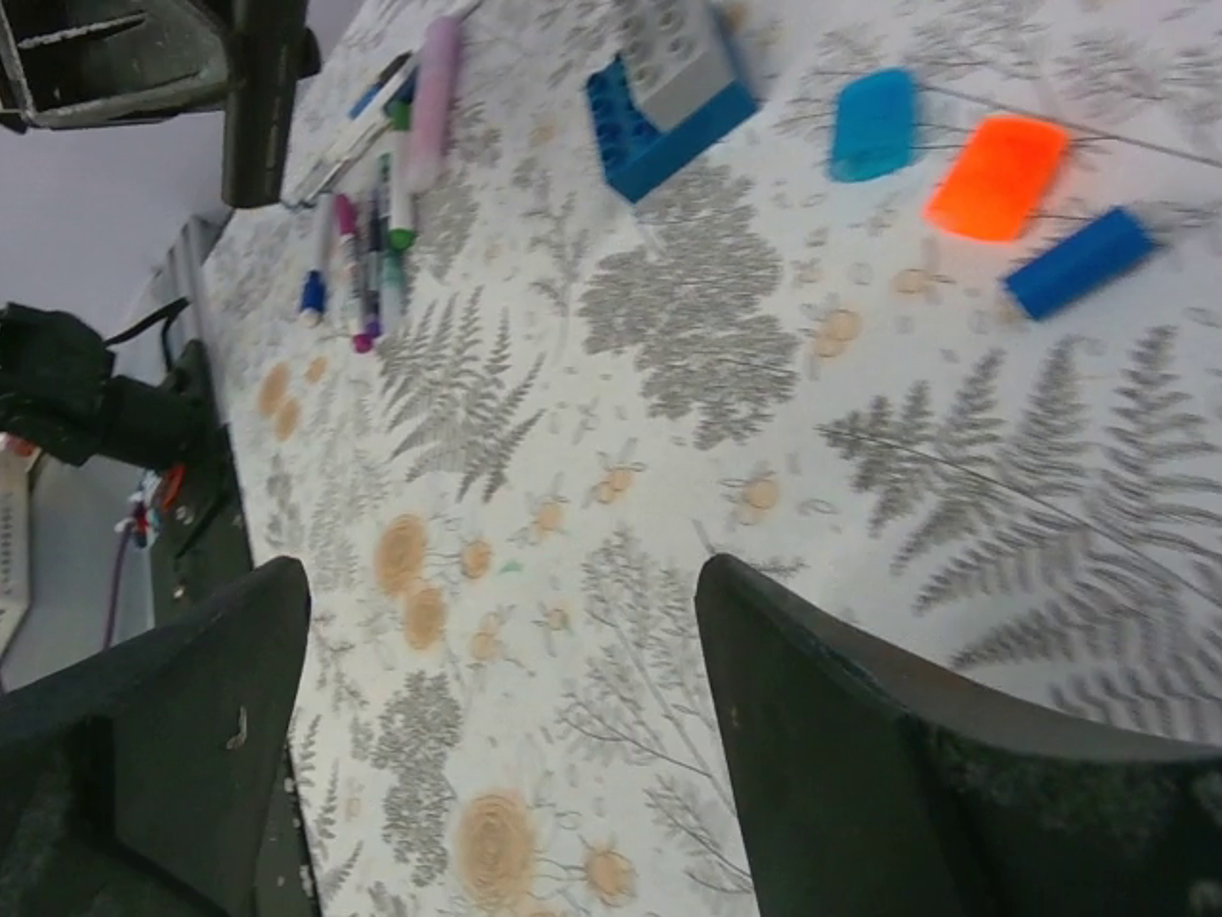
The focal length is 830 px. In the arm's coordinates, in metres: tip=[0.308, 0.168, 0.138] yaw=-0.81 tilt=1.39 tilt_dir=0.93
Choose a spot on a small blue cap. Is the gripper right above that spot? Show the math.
Small blue cap: pixel (1108, 247)
Going straight down, the gripper lands at: (834, 675)
Offset right in the image: about 0.095 m
Offset up in the image: about 0.090 m
Image right, in the arm's axes = (cos(yaw), sin(yaw)) = (cos(-0.81), sin(-0.81)) = (0.689, -0.724)
Image up, in the arm's axes = (-sin(yaw), cos(yaw)) = (0.724, 0.689)
Move = offset right * image right + offset up * image up = 0.095 * (0.689, -0.724) + 0.090 * (0.724, 0.689) = (0.131, -0.007) m
Target = tip + move = (0.308, 0.168) + (0.131, -0.007) = (0.439, 0.161) m
Distance to move = sqrt(0.131^2 + (-0.007)^2) = 0.131 m
Lined up (within 0.02 m)? 0.131 >= 0.02, so no
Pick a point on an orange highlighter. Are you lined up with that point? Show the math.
Orange highlighter: pixel (984, 201)
Going straight down, the gripper lands at: (834, 675)
Offset right in the image: about 0.073 m
Offset up in the image: about 0.121 m
Image right, in the arm's axes = (cos(yaw), sin(yaw)) = (cos(-0.81), sin(-0.81)) = (0.689, -0.724)
Image up, in the arm's axes = (-sin(yaw), cos(yaw)) = (0.724, 0.689)
Move = offset right * image right + offset up * image up = 0.073 * (0.689, -0.724) + 0.121 * (0.724, 0.689) = (0.138, 0.031) m
Target = tip + move = (0.308, 0.168) + (0.138, 0.031) = (0.446, 0.199) m
Distance to move = sqrt(0.138^2 + 0.031^2) = 0.141 m
Lined up (within 0.02 m)? 0.141 >= 0.02, so no
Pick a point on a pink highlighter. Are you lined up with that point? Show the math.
Pink highlighter: pixel (440, 56)
Going straight down, the gripper lands at: (834, 675)
Offset right in the image: about -0.167 m
Offset up in the image: about 0.396 m
Image right, in the arm's axes = (cos(yaw), sin(yaw)) = (cos(-0.81), sin(-0.81)) = (0.689, -0.724)
Image up, in the arm's axes = (-sin(yaw), cos(yaw)) = (0.724, 0.689)
Move = offset right * image right + offset up * image up = -0.167 * (0.689, -0.724) + 0.396 * (0.724, 0.689) = (0.172, 0.394) m
Target = tip + move = (0.308, 0.168) + (0.172, 0.394) = (0.480, 0.562) m
Distance to move = sqrt(0.172^2 + 0.394^2) = 0.430 m
Lined up (within 0.02 m)? 0.430 >= 0.02, so no
